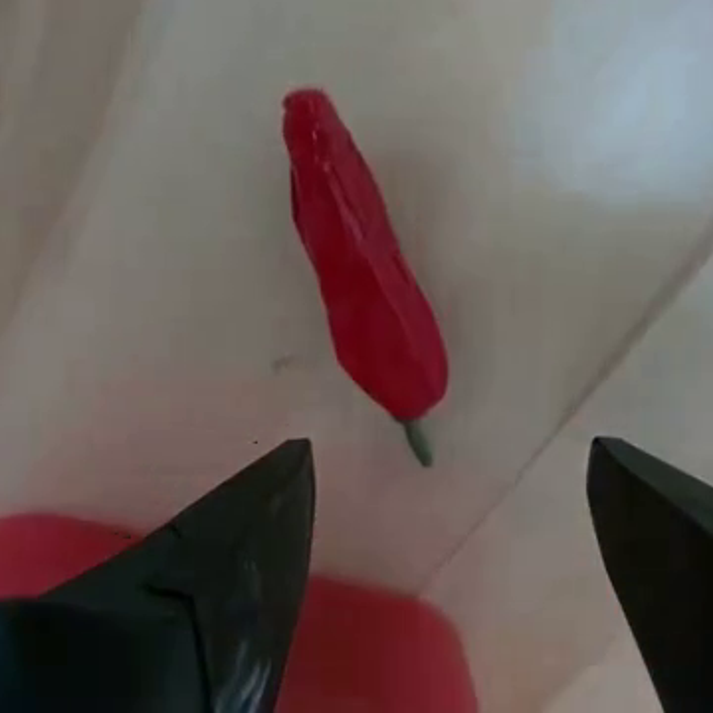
* **left-right and up-down from the gripper axis to the red chili:** 0.016 metres left and 0.034 metres up.
